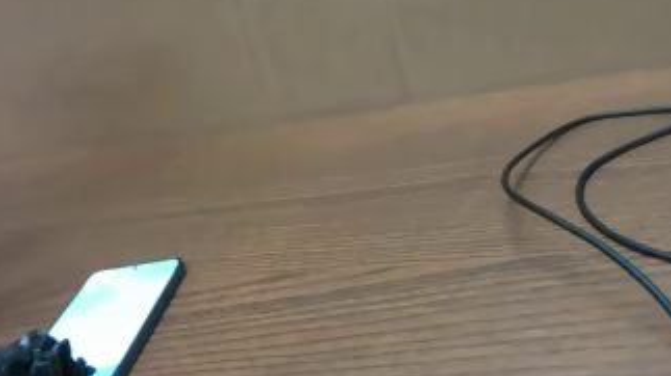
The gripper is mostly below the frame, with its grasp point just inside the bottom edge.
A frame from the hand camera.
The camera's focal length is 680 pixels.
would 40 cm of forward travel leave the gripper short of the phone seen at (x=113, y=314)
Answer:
Nope.
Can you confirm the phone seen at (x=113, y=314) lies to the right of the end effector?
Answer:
Nope.
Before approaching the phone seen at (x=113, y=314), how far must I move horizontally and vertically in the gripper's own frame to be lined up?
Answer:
19.5 cm to the left / 22.0 cm down.
